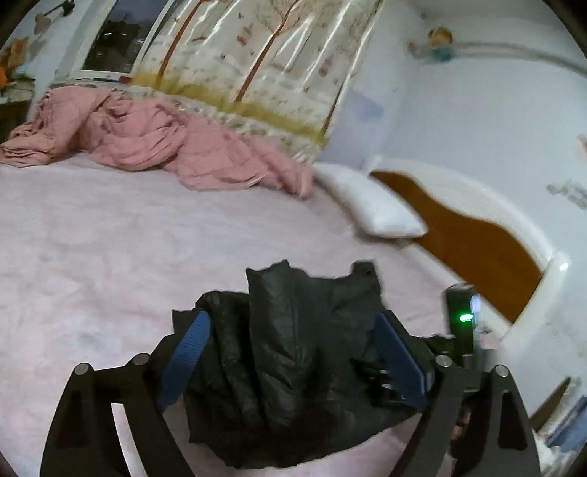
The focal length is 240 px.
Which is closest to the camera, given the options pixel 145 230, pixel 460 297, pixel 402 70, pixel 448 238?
pixel 460 297

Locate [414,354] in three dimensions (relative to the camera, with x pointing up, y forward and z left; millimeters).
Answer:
(-44, 73, -47)

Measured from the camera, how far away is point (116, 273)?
11.45 inches

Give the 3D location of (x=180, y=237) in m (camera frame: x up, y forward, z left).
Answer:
(0.003, 0.469, 0.244)

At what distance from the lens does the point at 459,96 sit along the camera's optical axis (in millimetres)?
1006

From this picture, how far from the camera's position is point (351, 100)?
1.304 m

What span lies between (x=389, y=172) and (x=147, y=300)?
57.75 inches

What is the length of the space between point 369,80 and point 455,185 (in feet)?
2.951

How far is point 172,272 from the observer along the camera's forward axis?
0.364 meters

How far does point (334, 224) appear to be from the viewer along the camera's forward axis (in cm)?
106.1

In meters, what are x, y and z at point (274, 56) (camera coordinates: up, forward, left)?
(0.982, 0.982, 0.096)

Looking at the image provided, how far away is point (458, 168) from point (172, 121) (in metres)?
1.448

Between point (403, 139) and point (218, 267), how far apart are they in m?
1.488

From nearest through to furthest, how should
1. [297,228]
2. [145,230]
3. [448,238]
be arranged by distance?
[145,230], [297,228], [448,238]

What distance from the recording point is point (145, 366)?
6.2cm

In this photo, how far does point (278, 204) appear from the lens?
986mm

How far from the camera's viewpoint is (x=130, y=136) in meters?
0.674

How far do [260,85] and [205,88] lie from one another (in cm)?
29.0

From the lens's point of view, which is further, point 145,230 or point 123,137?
point 123,137

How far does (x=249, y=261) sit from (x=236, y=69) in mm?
1069

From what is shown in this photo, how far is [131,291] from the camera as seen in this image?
0.919ft

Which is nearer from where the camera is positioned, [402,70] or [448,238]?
[448,238]
